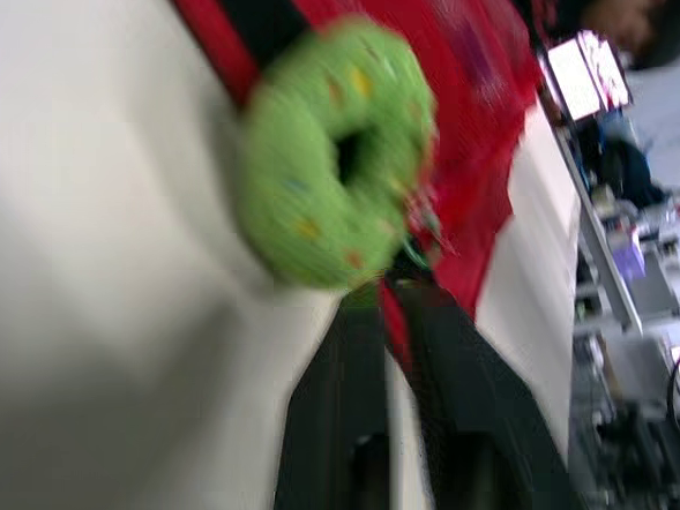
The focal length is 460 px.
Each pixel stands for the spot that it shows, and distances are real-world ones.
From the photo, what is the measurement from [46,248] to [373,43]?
0.281 ft

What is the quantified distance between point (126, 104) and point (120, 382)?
0.187 ft

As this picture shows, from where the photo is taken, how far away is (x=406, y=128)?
123 mm

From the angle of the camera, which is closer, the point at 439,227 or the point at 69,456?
the point at 69,456

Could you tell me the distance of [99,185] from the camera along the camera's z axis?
86mm

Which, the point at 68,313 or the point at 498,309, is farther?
the point at 498,309

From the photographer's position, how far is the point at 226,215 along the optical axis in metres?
0.11

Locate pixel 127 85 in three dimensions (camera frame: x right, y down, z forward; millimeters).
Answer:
(-46, -36, 97)

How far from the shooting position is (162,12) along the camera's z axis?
11.0cm

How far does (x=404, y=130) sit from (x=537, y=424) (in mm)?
84

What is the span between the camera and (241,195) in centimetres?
11.0

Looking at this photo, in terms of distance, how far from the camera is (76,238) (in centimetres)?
7.9

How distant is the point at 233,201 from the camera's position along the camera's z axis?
10.9 cm

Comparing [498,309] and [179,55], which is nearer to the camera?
[179,55]

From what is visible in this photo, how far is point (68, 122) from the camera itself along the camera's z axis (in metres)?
0.09

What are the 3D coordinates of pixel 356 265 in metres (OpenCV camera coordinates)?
(0.004, 0.003, 0.113)

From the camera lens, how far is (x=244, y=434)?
90 millimetres

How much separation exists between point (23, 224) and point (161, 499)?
1.97 inches

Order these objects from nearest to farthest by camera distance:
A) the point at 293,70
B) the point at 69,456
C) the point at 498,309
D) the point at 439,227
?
the point at 69,456, the point at 293,70, the point at 439,227, the point at 498,309

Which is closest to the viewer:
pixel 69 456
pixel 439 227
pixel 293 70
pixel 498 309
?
pixel 69 456

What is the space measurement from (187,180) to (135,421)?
0.167 ft

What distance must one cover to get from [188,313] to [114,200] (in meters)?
0.03

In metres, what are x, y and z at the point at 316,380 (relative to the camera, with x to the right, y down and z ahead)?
(-0.004, 0.019, 0.070)
